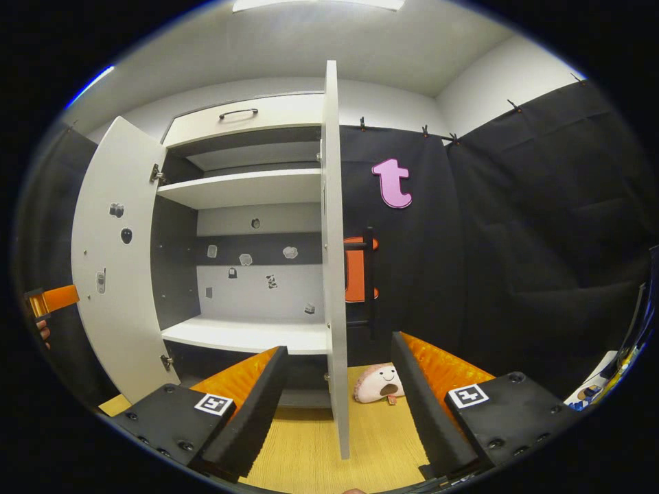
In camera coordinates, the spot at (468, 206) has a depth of 63.7 centimeters.
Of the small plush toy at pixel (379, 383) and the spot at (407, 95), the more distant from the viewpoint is the spot at (407, 95).
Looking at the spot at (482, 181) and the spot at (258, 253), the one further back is the spot at (482, 181).
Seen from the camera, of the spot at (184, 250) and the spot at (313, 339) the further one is the spot at (184, 250).
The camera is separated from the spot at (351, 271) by 64.4 centimeters.
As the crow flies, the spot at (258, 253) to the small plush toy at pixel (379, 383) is 44.7 centimeters.
